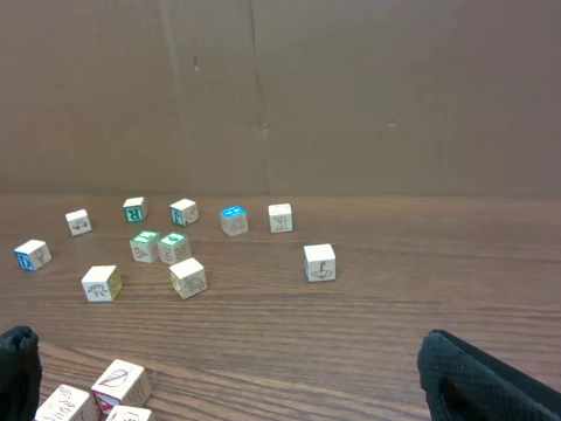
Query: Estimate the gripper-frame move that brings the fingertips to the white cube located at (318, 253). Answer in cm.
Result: The TCP reaches the white cube located at (318, 253) after a tool-frame translation of 8.7 cm right, 14.9 cm down and 29.2 cm forward.
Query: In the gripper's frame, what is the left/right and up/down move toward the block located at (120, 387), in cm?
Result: In the gripper frame, pointing the fingers straight at the block located at (120, 387) calls for a shift of 9.0 cm left and 17.1 cm down.
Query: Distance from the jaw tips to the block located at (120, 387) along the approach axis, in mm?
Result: Around 132 mm forward.
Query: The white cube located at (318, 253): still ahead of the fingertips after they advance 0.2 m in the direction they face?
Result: Yes
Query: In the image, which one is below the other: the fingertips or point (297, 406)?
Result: Point (297, 406) appears below the fingertips in the image.
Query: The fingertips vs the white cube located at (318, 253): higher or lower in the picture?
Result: In the picture, the fingertips appear lower than the white cube located at (318, 253).
